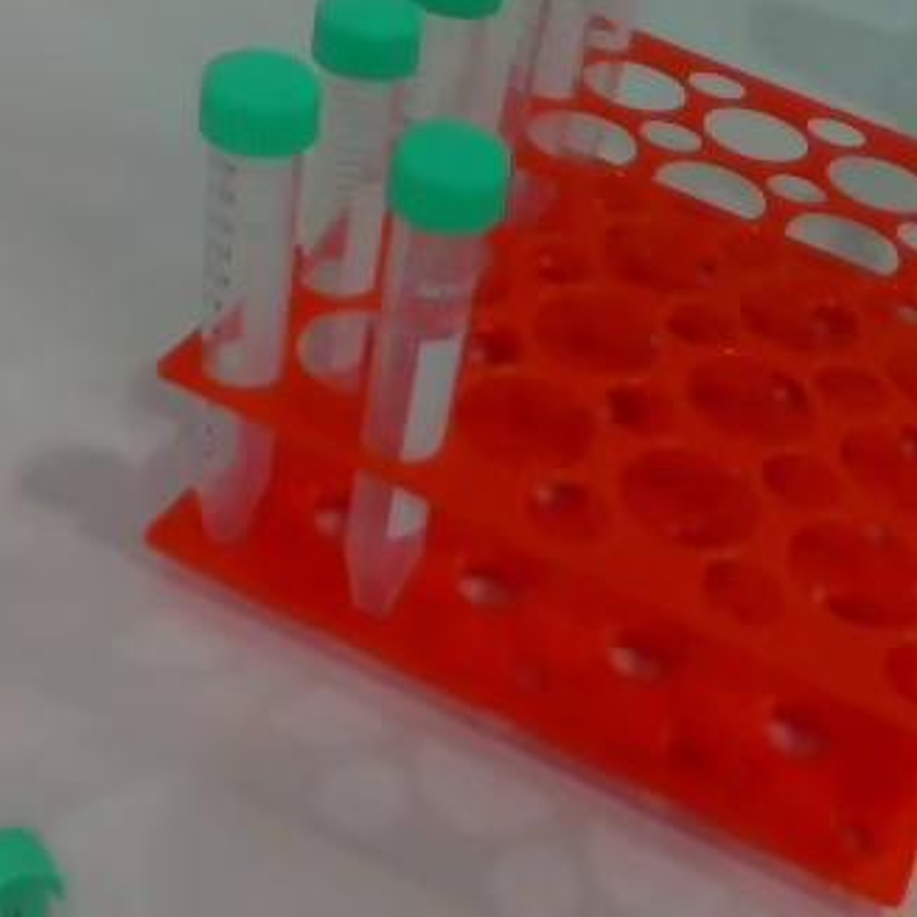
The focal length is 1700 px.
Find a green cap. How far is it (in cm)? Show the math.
Pixel: (262, 96)
Edge pixels: (200, 105), (318, 105)
Apparent size = 318 − 200 = 118 px
Actual size ≈ 2.0 cm
Depth = focal length × actual size ÷ apparent size = 1700 × 2.0 ÷ 118 = 28.8 cm
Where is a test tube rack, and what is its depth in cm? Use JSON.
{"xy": [741, 483], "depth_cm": 34.6}
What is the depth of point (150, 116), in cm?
49.0
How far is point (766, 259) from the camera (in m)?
0.419
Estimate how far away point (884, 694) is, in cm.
30.2
